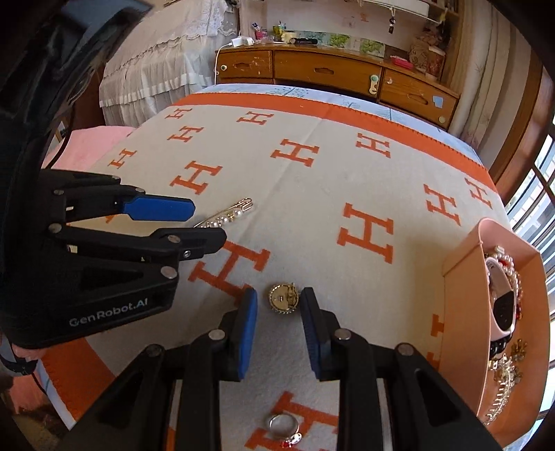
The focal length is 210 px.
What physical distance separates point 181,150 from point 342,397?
0.288 m

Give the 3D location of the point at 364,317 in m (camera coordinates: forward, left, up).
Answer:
(0.121, -0.055, -0.050)

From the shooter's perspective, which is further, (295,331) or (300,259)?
(300,259)

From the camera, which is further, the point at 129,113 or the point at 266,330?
the point at 129,113

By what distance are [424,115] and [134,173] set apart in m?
0.997

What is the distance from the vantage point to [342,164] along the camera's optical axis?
20.8cm

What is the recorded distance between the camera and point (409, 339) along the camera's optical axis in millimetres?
109

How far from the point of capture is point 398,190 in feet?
0.614

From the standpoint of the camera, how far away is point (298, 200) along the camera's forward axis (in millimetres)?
177

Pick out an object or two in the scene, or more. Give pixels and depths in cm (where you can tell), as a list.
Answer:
- red charm (285, 428)
- round gold brooch (283, 298): 12.6 cm
- peach box (465, 312)

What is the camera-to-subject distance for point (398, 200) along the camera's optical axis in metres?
0.178

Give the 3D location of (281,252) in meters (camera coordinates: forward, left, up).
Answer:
(0.150, -0.002, -0.009)

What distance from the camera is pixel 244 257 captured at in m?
0.147

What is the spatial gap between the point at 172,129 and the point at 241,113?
116mm

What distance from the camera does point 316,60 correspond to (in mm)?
664

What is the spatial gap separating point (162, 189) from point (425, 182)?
292mm

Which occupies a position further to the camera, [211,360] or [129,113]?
[129,113]

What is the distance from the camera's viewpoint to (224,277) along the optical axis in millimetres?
139
